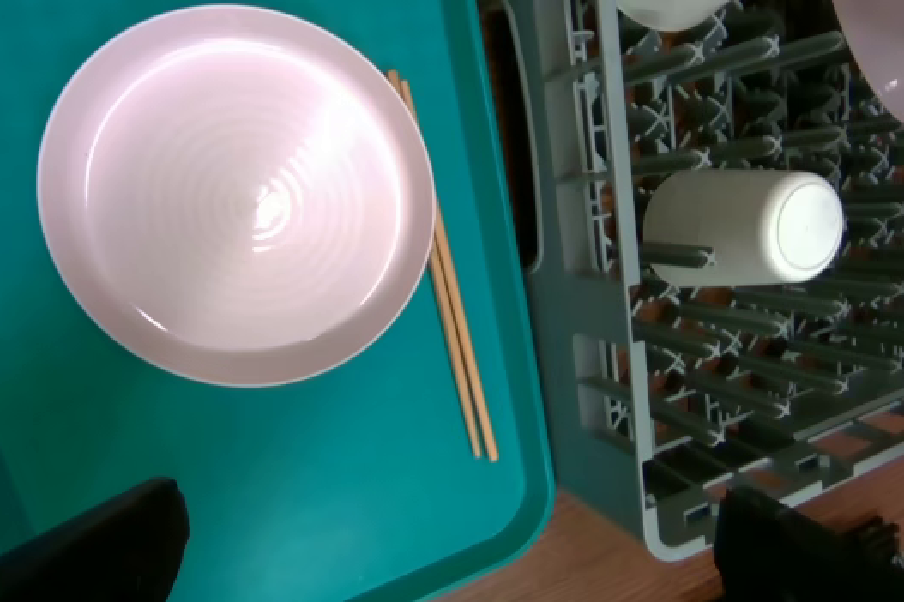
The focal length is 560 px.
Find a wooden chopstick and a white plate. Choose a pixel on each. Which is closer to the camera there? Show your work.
Wooden chopstick: pixel (448, 297), depth ≈ 33.9 cm
White plate: pixel (235, 180), depth ≈ 28.7 cm
Depths: 28.7 < 33.9
Closer: white plate
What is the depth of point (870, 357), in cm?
43.5
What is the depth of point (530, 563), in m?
0.40
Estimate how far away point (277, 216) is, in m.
0.30
